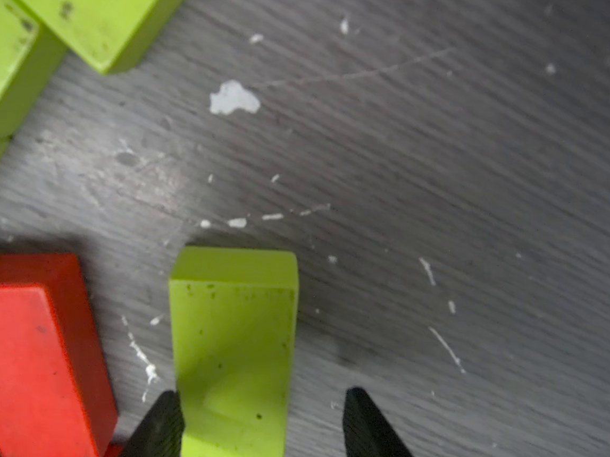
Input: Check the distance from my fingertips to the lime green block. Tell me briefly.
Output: The gap between the jaw tips and the lime green block is about 22 mm.
